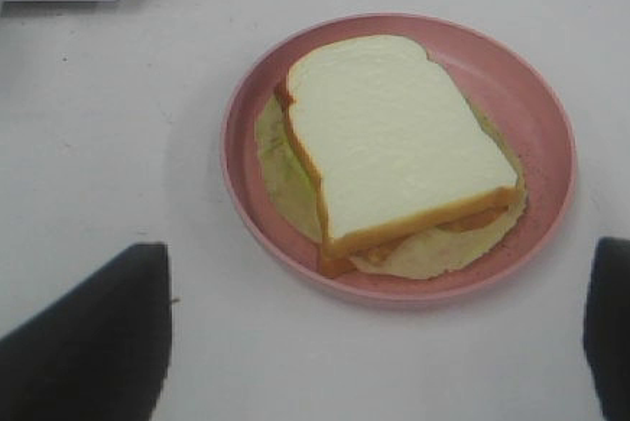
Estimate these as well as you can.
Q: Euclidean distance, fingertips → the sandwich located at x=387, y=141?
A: About 27.2 cm straight-line.
